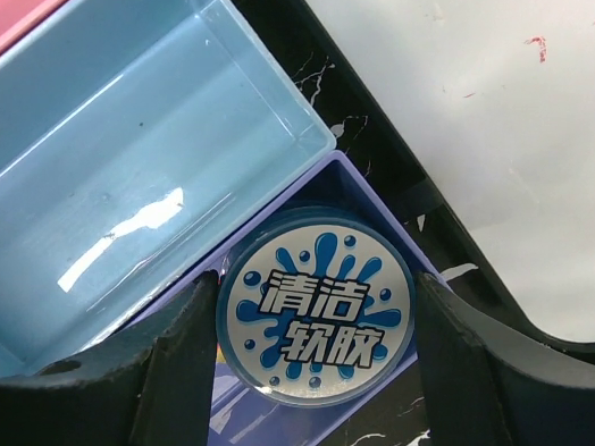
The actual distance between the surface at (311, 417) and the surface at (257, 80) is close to 133 millimetres.
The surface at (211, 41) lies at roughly 188 millimetres from the camera.
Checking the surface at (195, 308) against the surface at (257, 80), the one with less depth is the surface at (195, 308).
